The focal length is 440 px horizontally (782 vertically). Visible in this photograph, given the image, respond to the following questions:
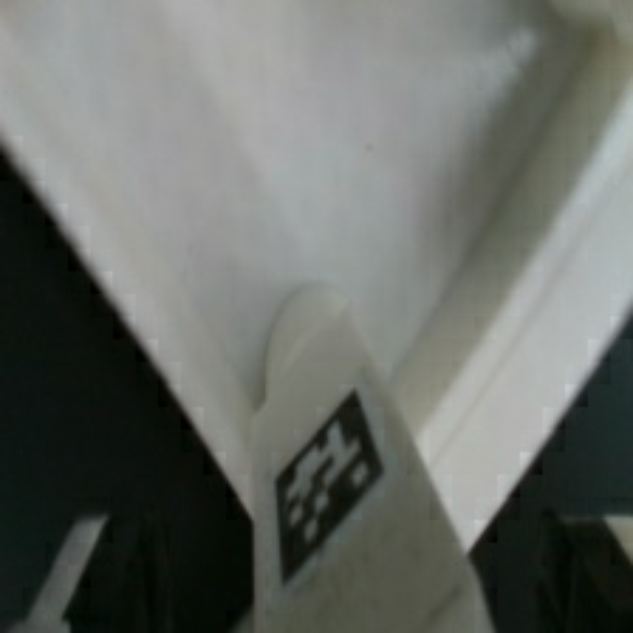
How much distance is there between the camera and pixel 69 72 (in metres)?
0.122

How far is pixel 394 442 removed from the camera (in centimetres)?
7.6

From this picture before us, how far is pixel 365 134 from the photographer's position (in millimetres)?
138

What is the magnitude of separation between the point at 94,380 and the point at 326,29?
91 millimetres

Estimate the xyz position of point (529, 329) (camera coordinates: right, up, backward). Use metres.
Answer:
(0.059, -0.003, -0.127)

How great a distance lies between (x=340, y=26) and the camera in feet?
0.434

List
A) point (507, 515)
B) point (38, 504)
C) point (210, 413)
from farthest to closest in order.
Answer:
point (507, 515) > point (38, 504) > point (210, 413)

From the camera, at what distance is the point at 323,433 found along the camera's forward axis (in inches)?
3.52

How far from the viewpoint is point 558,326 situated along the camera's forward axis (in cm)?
12.8

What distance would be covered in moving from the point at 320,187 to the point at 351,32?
1.07 inches

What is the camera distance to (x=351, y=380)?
3.67 inches

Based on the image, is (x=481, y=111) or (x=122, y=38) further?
(x=481, y=111)

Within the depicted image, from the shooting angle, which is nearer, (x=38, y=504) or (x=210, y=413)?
(x=210, y=413)

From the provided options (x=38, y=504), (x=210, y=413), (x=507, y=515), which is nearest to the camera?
(x=210, y=413)

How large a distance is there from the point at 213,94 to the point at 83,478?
0.078 metres

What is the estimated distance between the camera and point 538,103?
0.146 metres

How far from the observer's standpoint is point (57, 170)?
10.3cm

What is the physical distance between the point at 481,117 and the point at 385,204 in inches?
1.36

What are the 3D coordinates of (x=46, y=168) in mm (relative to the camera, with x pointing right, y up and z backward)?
(-62, 18, -102)

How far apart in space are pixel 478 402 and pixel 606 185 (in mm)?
49

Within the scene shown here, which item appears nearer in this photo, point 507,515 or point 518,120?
point 518,120

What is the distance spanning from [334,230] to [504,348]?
0.054 metres

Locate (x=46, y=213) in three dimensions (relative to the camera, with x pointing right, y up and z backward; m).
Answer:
(-0.078, 0.016, -0.127)
